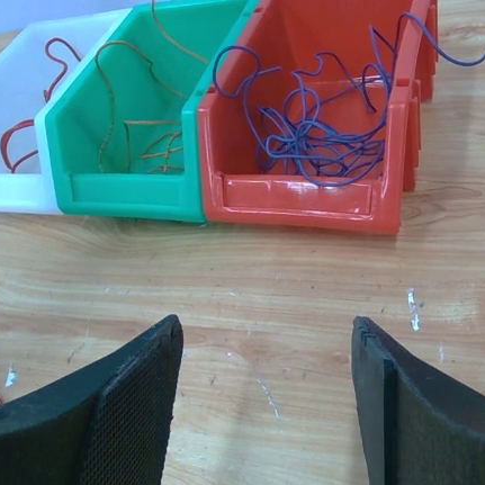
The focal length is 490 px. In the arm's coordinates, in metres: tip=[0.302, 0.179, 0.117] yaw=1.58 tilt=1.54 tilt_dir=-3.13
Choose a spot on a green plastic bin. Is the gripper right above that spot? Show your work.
Green plastic bin: at (117, 185)
Spot straight below the gripper: (334, 443)
Gap right in the image ~ -0.127 m
Gap up in the image ~ 0.165 m
Image right, in the arm's axes = (cos(yaw), sin(yaw)) = (cos(1.58), sin(1.58)) = (-0.009, 1.000)
Image up, in the arm's axes = (-sin(yaw), cos(yaw)) = (-1.000, -0.009)
Move = gap right * image right + gap up * image up = -0.127 * (-0.009, 1.000) + 0.165 * (-1.000, -0.009) = (-0.164, -0.128) m
New position = tip + move = (0.302, 0.179) + (-0.164, -0.128) = (0.138, 0.051) m
Distance to move = sqrt((-0.164)**2 + (-0.128)**2) = 0.208 m
Lined up (within 0.02 m)? 0.208 >= 0.02, so no
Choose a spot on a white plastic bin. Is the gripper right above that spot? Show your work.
White plastic bin: at (1, 100)
Spot straight below the gripper: (334, 443)
Gap right in the image ~ -0.258 m
Gap up in the image ~ 0.290 m
Image right, in the arm's axes = (cos(yaw), sin(yaw)) = (cos(1.58), sin(1.58)) = (-0.009, 1.000)
Image up, in the arm's axes = (-sin(yaw), cos(yaw)) = (-1.000, -0.009)
Move = gap right * image right + gap up * image up = -0.258 * (-0.009, 1.000) + 0.290 * (-1.000, -0.009) = (-0.288, -0.261) m
New position = tip + move = (0.302, 0.179) + (-0.288, -0.261) = (0.014, -0.082) m
Distance to move = sqrt((-0.288)**2 + (-0.261)**2) = 0.389 m
Lined up (within 0.02 m)? 0.389 >= 0.02, so no
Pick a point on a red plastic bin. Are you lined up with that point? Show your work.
Red plastic bin: at (296, 28)
Spot straight below the gripper: (334, 443)
Gap right in the image ~ 0.002 m
Gap up in the image ~ 0.283 m
Image right, in the arm's axes = (cos(yaw), sin(yaw)) = (cos(1.58), sin(1.58)) = (-0.009, 1.000)
Image up, in the arm's axes = (-sin(yaw), cos(yaw)) = (-1.000, -0.009)
Move = gap right * image right + gap up * image up = 0.002 * (-0.009, 1.000) + 0.283 * (-1.000, -0.009) = (-0.283, -0.001) m
New position = tip + move = (0.302, 0.179) + (-0.283, -0.001) = (0.019, 0.178) m
Distance to move = sqrt((-0.283)**2 + (-0.001)**2) = 0.283 m
Lined up (within 0.02 m)? 0.283 >= 0.02, so no
